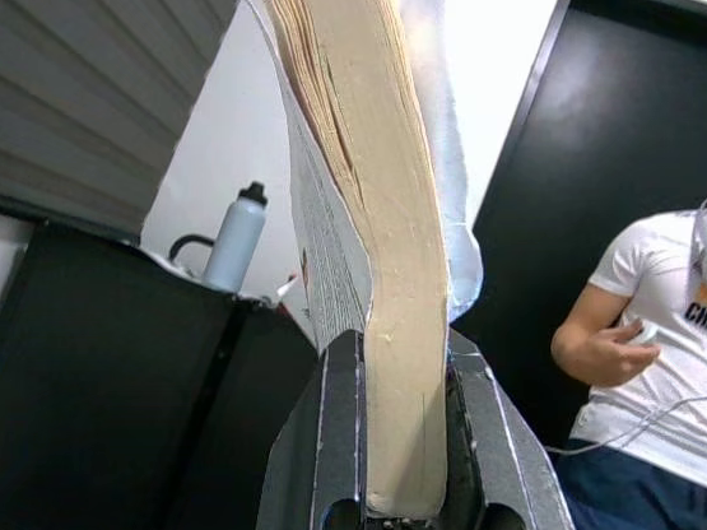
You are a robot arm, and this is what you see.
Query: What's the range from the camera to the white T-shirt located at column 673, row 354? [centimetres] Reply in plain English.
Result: The camera sees the white T-shirt located at column 673, row 354 at a depth of 96.0 cm.
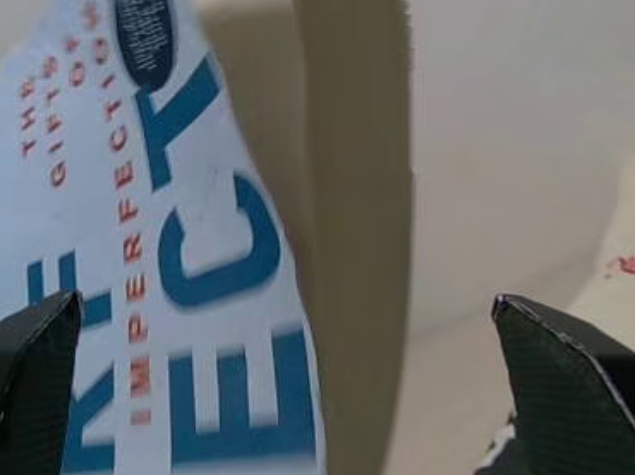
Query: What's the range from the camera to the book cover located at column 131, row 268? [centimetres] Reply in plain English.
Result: The camera sees the book cover located at column 131, row 268 at a depth of 16.0 cm.
